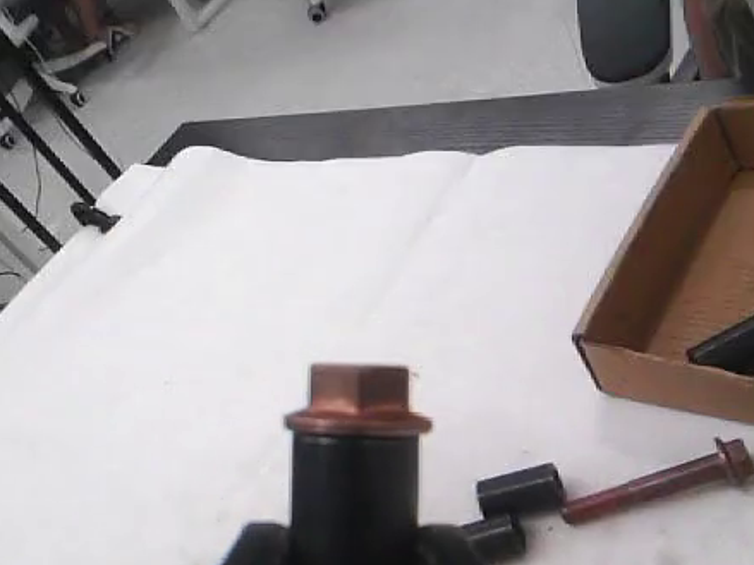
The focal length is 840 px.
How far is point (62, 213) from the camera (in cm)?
264.1
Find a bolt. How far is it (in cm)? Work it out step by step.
Location: (734, 464)
Edge pixels: (570, 500), (749, 455)
Span in the image = √((749 - 570)² + (500 - 455)²) = 185 px
Real span ≈ 6.9 cm
Distance = focal length · real span / span in the image = 840 · 6.9 / 185 = 31.3 cm
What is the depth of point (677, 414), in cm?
35.9
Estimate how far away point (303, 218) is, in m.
0.61
